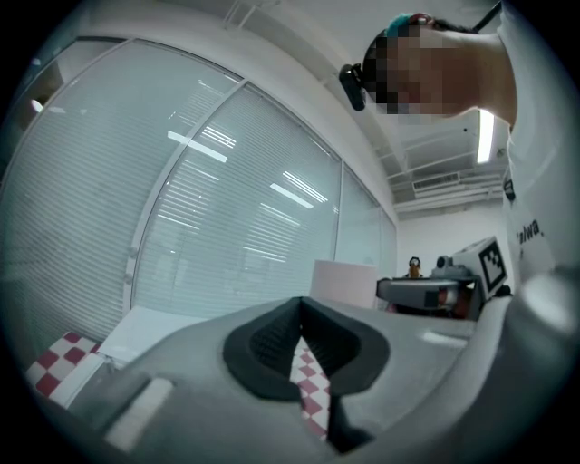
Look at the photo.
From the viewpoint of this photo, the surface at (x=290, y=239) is 86 centimetres away.
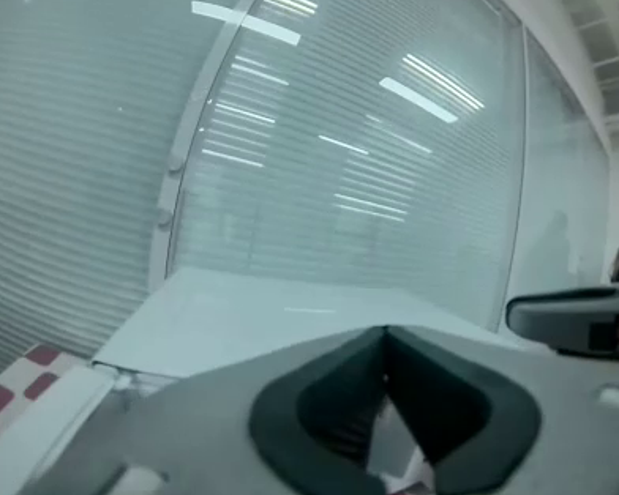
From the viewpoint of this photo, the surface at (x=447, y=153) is 65 centimetres away.
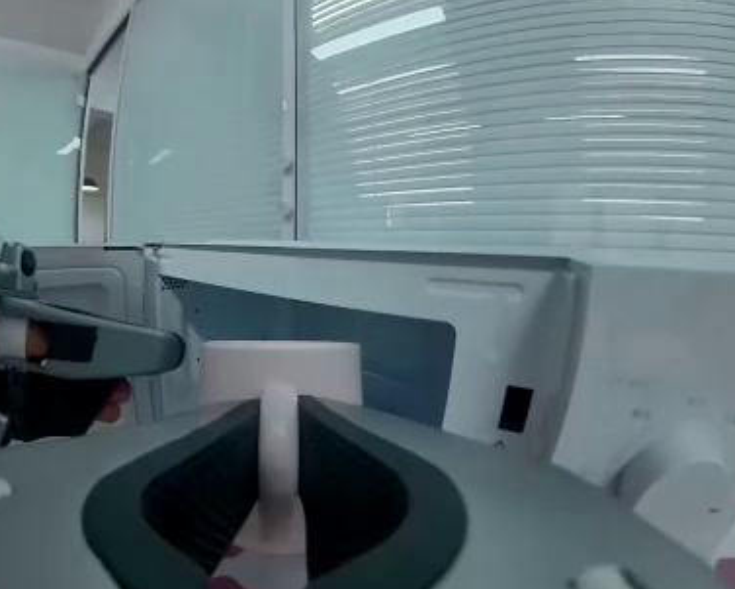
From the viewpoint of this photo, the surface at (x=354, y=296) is 18 centimetres away.
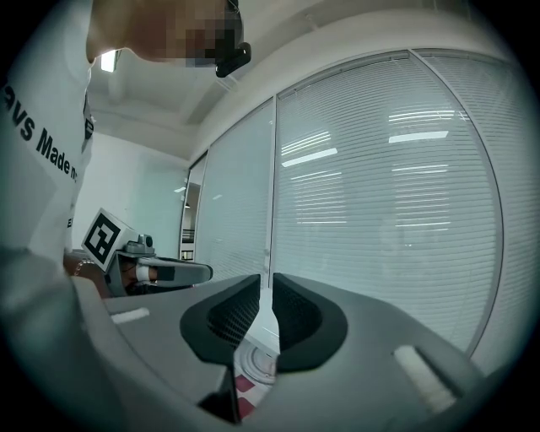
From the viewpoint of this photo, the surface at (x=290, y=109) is 83 centimetres away.
